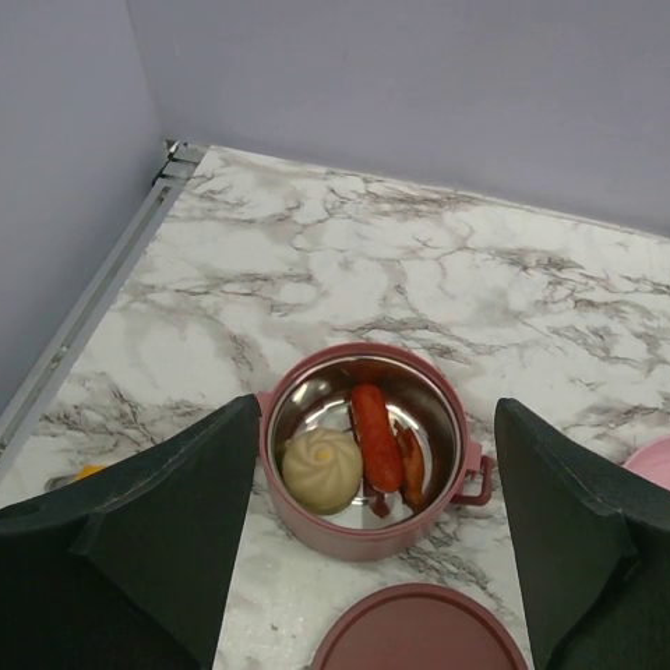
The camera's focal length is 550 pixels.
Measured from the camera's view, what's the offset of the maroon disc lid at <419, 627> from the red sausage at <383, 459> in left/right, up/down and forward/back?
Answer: 25 mm to the right / 107 mm down / 30 mm back
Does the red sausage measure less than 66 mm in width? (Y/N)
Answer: Y
